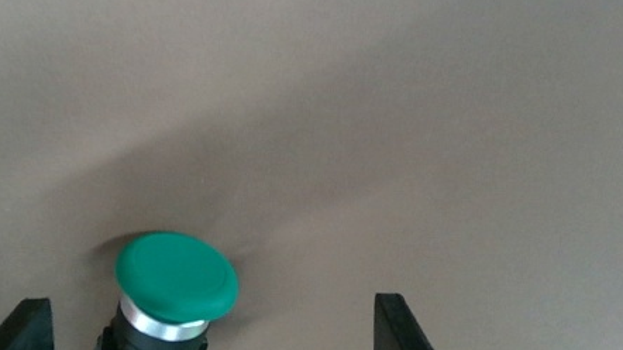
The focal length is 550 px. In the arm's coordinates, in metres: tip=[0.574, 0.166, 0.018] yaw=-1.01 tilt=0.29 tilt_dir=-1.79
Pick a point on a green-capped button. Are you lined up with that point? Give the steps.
Green-capped button: pixel (172, 280)
Spot straight below the gripper: (216, 308)
Error right in the picture ≈ -0.013 m
Error up in the picture ≈ 0.008 m
Picture right, in the arm's axes = (cos(yaw), sin(yaw)) = (cos(-1.01), sin(-1.01)) = (0.532, -0.847)
Picture up, in the arm's axes = (-sin(yaw), cos(yaw)) = (0.847, 0.532)
Move = error right × picture right + error up × picture up = -0.013 × (0.532, -0.847) + 0.008 × (0.847, 0.532) = (0.000, 0.015) m
Goal = tip + move = (0.574, 0.166) + (0.000, 0.015) = (0.574, 0.181) m
Distance to move = √(0.000² + 0.015²) = 0.015 m
Lined up (within 0.02 m)? 0.015 < 0.02, so yes
